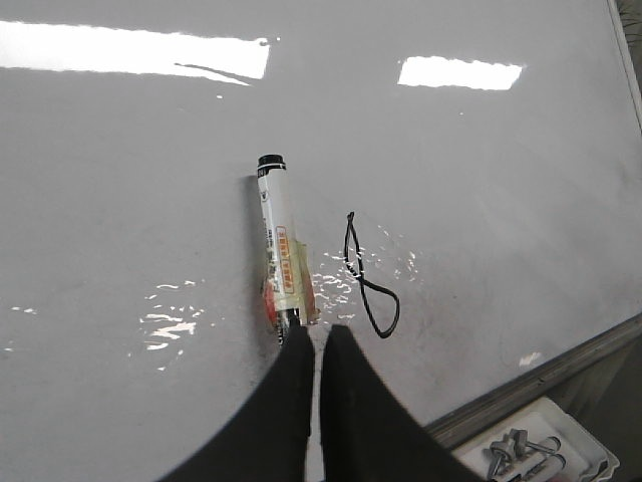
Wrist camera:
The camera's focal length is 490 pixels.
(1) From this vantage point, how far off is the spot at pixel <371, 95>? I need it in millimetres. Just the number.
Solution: 324
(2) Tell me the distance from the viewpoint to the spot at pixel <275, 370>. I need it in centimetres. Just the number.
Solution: 9.0
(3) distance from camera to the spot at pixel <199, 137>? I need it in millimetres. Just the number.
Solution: 236
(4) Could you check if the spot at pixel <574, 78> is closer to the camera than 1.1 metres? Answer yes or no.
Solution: yes
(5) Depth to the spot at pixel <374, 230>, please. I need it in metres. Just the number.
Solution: 0.307
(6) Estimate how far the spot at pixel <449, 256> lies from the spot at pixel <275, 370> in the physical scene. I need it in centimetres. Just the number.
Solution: 27.6
